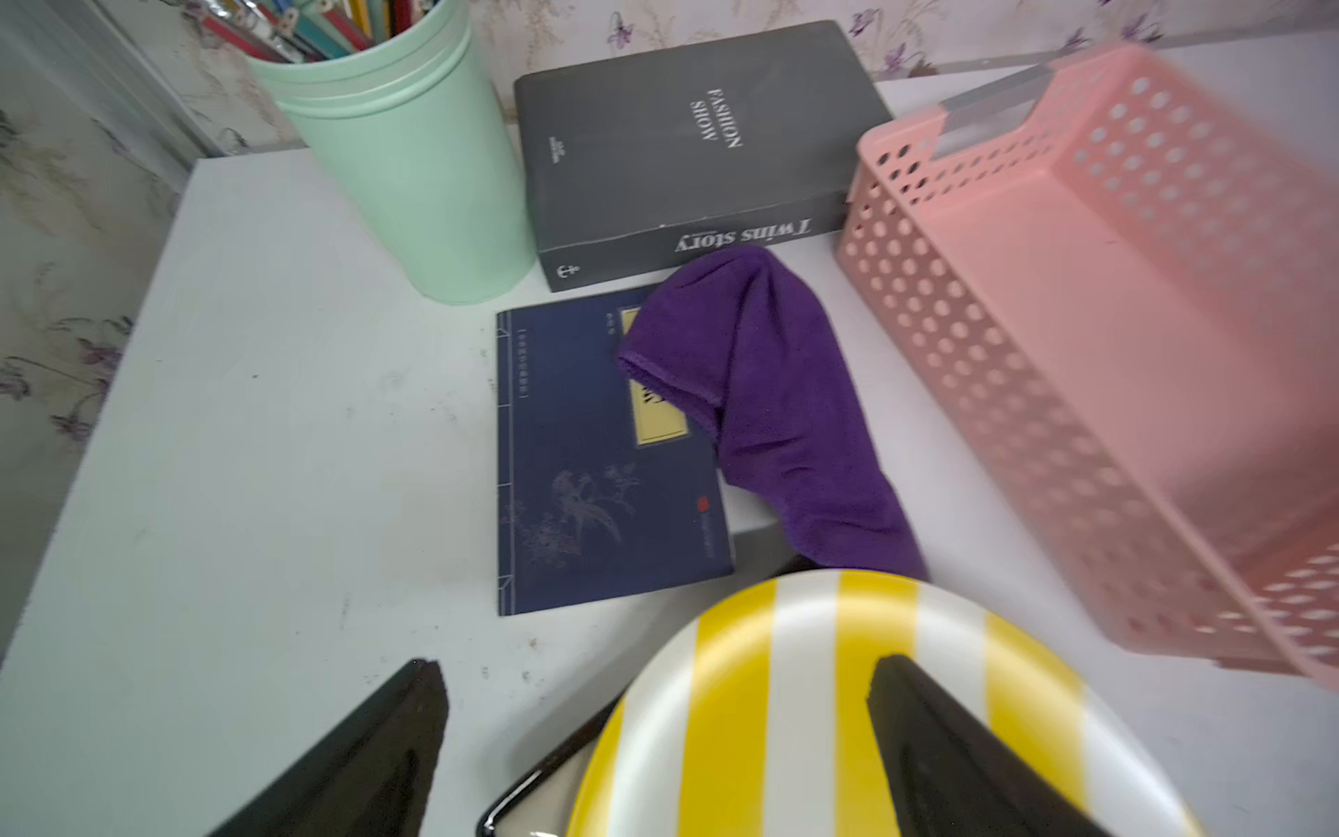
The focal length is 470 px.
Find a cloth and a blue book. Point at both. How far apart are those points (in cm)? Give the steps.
Cloth: at (727, 344), depth ≈ 28.4 cm
Blue book: at (611, 513), depth ≈ 26.7 cm
Difference across the image ≈ 11.5 cm
Depth difference = 28.4 - 26.7 = 1.7 cm
Distance = √(difference across the image² + depth difference²) = √(11.5² + 1.7²) = 11.6 cm
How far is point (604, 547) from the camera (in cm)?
26.0
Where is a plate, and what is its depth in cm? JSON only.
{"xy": [736, 748], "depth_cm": 21.5}
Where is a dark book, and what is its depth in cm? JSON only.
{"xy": [690, 149], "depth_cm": 33.7}
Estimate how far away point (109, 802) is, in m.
0.233
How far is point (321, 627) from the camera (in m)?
0.260
